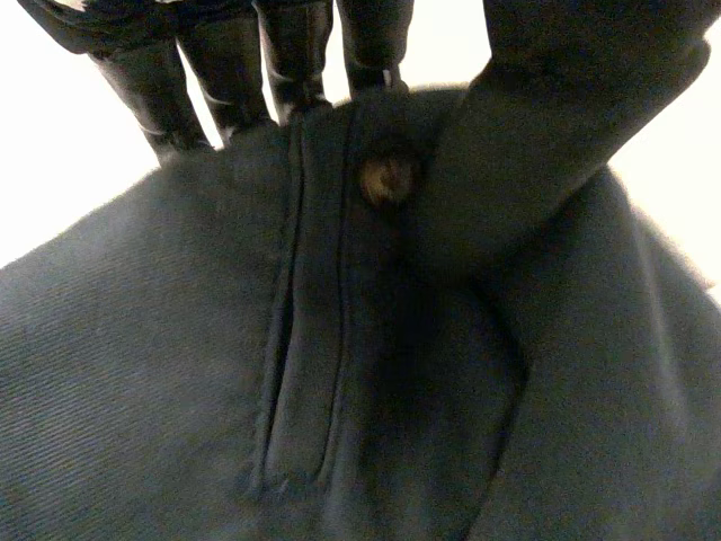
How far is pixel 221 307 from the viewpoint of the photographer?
100mm

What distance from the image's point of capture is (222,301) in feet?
0.33

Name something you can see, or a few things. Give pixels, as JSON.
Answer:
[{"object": "small button", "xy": [386, 177]}]
